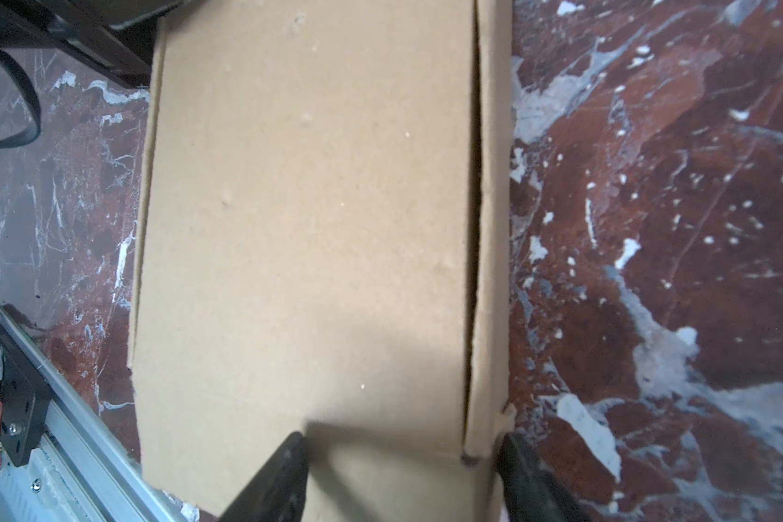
What's the along-axis gap between the gripper tips and the cardboard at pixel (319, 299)? Reply in plain English.
Answer:
I'd say 2.1 cm.
Which way should you move, and how far in each direction, so you point directly at the cardboard? Reply in plain English.
Answer:
Jog 2.3 cm left and 3.6 cm up.
